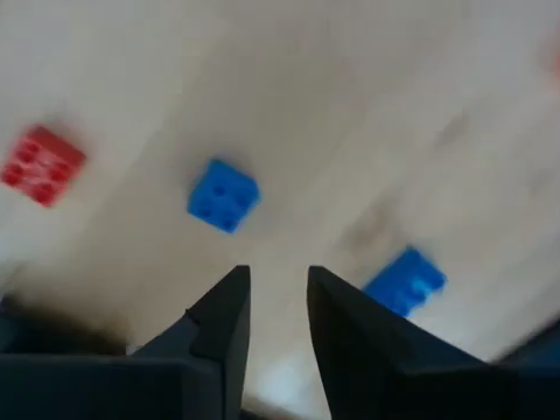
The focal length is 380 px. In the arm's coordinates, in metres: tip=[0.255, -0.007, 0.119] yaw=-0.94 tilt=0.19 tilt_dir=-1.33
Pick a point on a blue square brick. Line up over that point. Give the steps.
Blue square brick: pixel (222, 195)
Where the gripper would land: (222, 160)
Offset right in the picture ≈ -0.002 m
Offset up in the picture ≈ -0.017 m
Picture right, in the arm's axes = (cos(yaw), sin(yaw)) = (cos(-0.94), sin(-0.94)) = (0.590, -0.808)
Picture up, in the arm's axes = (-sin(yaw), cos(yaw)) = (0.808, 0.590)
Move = offset right × picture right + offset up × picture up = -0.002 × (0.590, -0.808) + (-0.017) × (0.808, 0.590) = (-0.015, -0.008) m
Goal = tip + move = (0.255, -0.007) + (-0.015, -0.008) = (0.240, -0.015) m
Length of the move = √((-0.015)² + (-0.008)²) = 0.017 m
Lined up before the move (within 0.02 m)? 0.017 < 0.02, so yes
